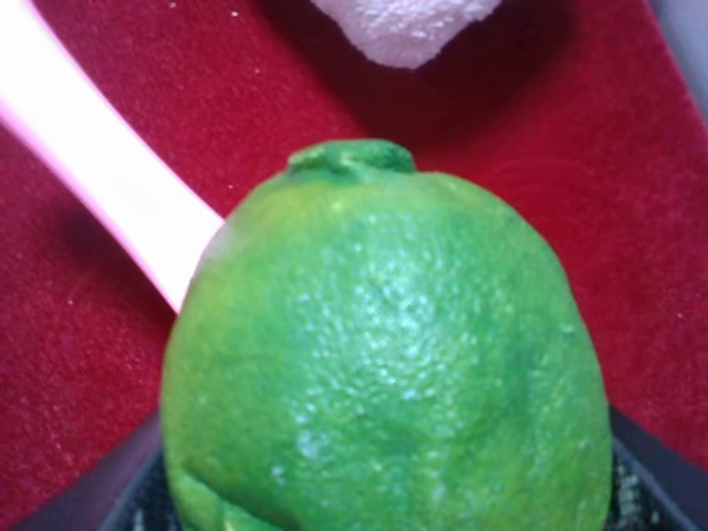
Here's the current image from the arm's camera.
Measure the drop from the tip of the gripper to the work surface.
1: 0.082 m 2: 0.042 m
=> 1
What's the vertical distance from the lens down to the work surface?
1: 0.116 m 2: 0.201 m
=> 2
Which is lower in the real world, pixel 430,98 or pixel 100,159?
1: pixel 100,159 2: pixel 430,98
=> 2
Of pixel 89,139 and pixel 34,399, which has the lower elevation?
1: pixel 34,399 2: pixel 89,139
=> 1
